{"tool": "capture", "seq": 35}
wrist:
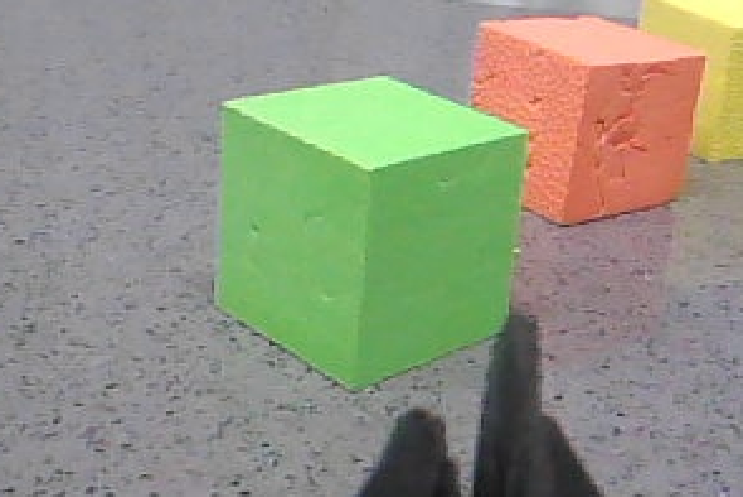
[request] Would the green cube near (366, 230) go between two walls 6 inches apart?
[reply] yes
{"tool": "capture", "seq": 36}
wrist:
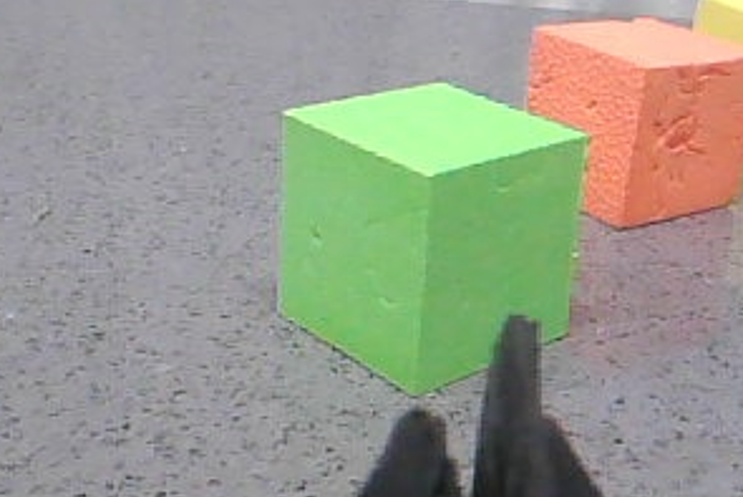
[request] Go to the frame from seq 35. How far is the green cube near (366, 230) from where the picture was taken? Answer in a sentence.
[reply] The picture puts the green cube near (366, 230) at a depth of 12 inches.
